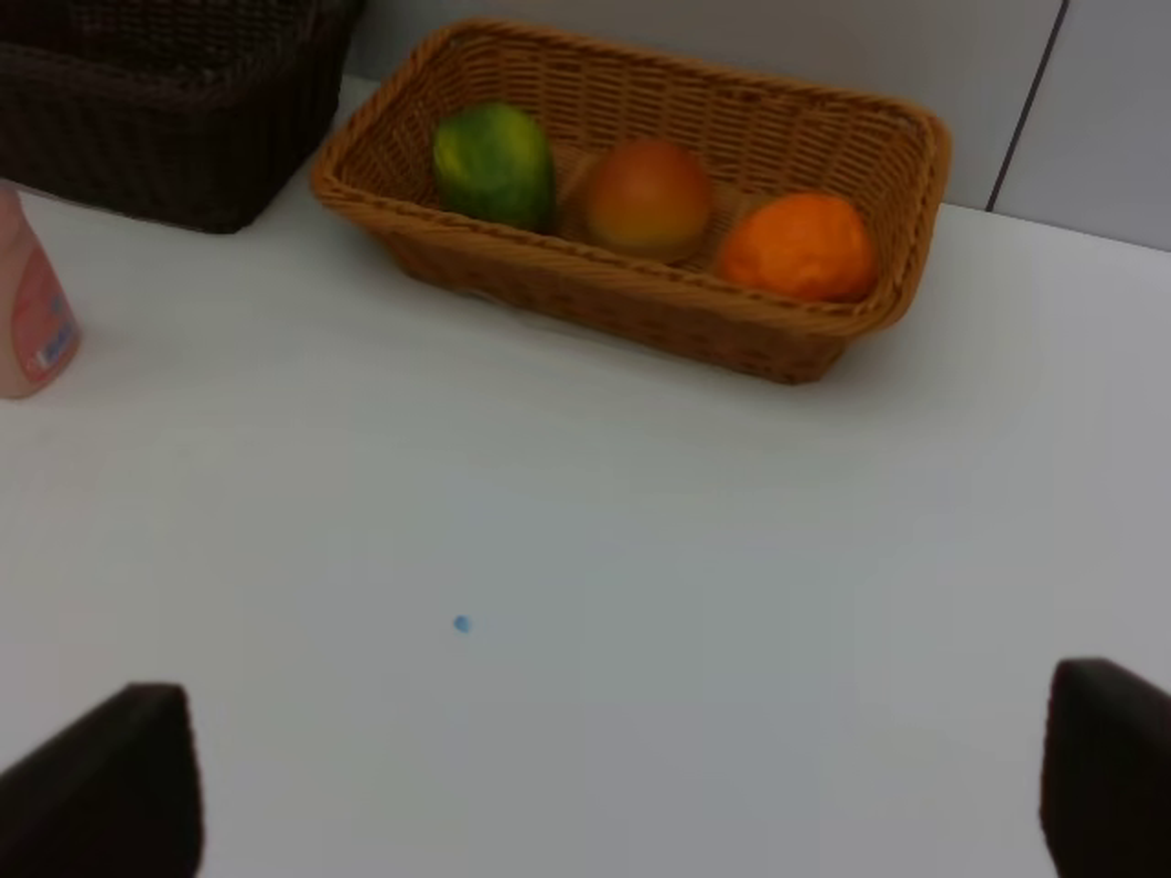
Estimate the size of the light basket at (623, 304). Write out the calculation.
Actual size: about 28.3 cm
Opposite edges: (353, 114), (924, 264)
Size in the image = sqrt((924 - 353)^2 + (264 - 114)^2) = 590 px
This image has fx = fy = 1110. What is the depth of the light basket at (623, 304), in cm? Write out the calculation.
Depth = focal length * actual size / size in the image = 1110 * 28.3 / 590 = 53.2 cm
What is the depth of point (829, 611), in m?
0.450
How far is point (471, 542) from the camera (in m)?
0.462
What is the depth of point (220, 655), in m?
0.421
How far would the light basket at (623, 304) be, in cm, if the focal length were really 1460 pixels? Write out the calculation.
Depth = focal length * actual size / size in the image = 1460 * 28.3 / 590 = 70.0 cm
